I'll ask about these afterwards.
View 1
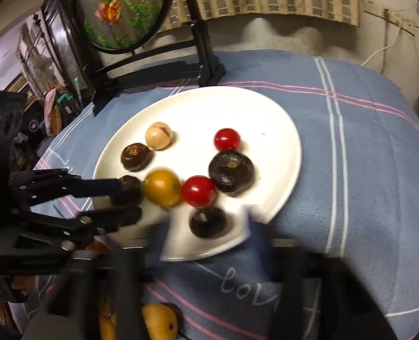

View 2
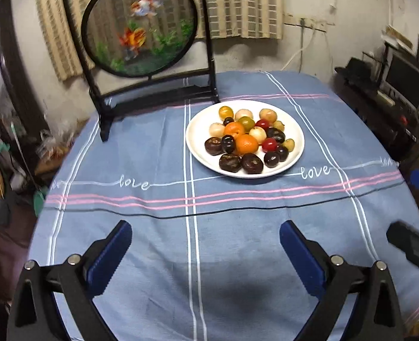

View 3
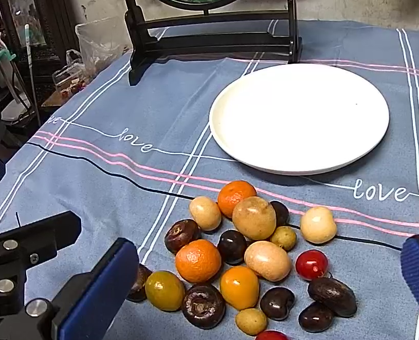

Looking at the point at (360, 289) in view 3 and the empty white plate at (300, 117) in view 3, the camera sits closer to the point at (360, 289) in view 3.
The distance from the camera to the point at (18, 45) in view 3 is 63.3 inches.
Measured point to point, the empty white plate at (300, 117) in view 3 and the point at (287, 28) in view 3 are 13.5 inches apart.
